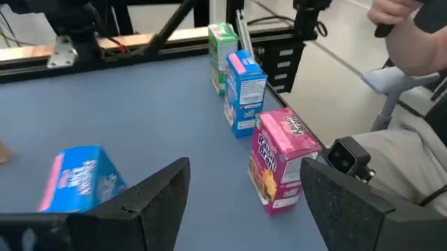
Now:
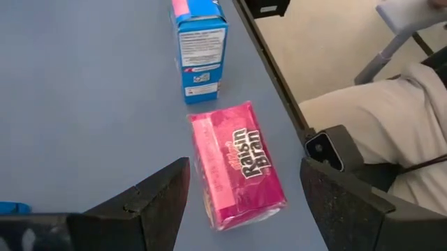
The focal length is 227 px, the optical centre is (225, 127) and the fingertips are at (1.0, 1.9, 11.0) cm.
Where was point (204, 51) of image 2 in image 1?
[253, 93]
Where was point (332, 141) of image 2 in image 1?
[346, 147]
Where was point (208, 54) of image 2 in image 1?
[255, 95]
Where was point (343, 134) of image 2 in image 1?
[355, 143]
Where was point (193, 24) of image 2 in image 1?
[248, 76]
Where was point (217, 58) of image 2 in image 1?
[260, 98]
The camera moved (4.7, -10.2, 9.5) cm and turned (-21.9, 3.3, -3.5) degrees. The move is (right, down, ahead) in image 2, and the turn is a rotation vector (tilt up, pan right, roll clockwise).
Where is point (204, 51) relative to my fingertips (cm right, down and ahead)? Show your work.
Same point in image 1: (253, 93)
Lens distortion: small
Corrected for the turn = (253, 93) rotated by (21.9, -3.3, 3.5) degrees = (248, -4)
Disparity in y = -4 - 51 = -55 px
Pixels from centre = -4 - 127 = -131 px
Depth = (focal length × move down - pixels from centre × move ahead) / disparity = (227 × (-10.2) - (-131) × 9.5) / (-55) = (-2315.4 - (-1244.5)) / (-55) = -1070.9 / (-55) = 19.5 cm
Right of the camera = (x - centre x) × depth / focal length = (204 - 225) × 19.5 / 227 = -1.8 cm
Down from the camera = (y - centre y) × depth / focal length = (51 - 127) × 19.5 / 227 = -6.5 cm
From the fingertips = (right, down, depth) - fingertips = (-1.8, -6.5, 19.5) - (1.0, 1.9, 11.0) = (-2.8, -8.4, 8.5) cm
If I closed now, would that point be between the fingertips? no
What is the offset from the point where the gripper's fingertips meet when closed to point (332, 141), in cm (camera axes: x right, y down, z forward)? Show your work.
Same point in image 1: (346, 147)
Lens distortion: small
Corrected for the turn = (346, 147) rotated by (21.9, -3.3, 3.5) degrees = (335, 66)
Disparity in y = 66 - 141 = -75 px
Pixels from centre = 66 - 127 = -61 px
Depth = (focal length × move down - pixels from centre × move ahead) / disparity = (227 × (-10.2) - (-61) × 9.5) / (-75) = (-2315.4 - (-579.5)) / (-75) = -1735.9 / (-75) = 23.1 cm
Right of the camera = (x - centre x) × depth / focal length = (332 - 225) × 23.1 / 227 = 10.9 cm
Down from the camera = (y - centre y) × depth / focal length = (141 - 127) × 23.1 / 227 = 1.4 cm
From the fingertips = (right, down, depth) - fingertips = (10.9, 1.4, 23.1) - (1.0, 1.9, 11.0) = (9.9, -0.5, 12.1) cm
If I closed now, would that point be between the fingertips? no
